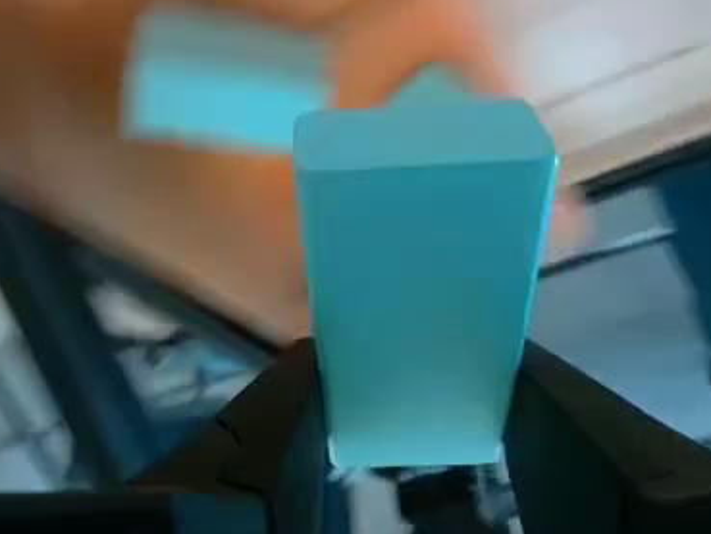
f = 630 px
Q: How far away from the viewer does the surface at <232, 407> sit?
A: About 7.9 cm
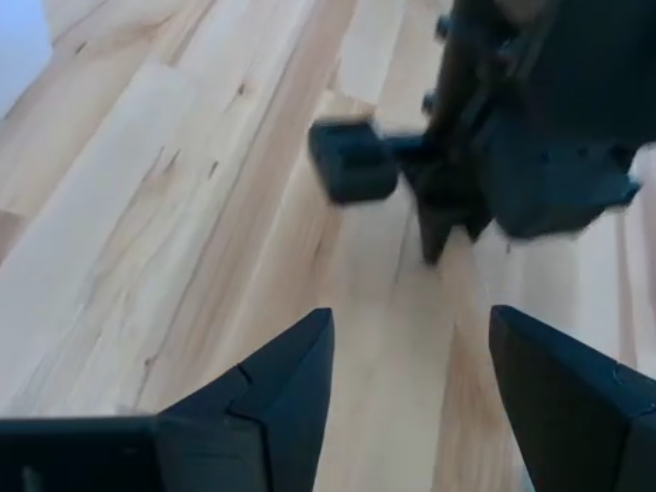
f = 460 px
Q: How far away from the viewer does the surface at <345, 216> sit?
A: About 31.9 cm
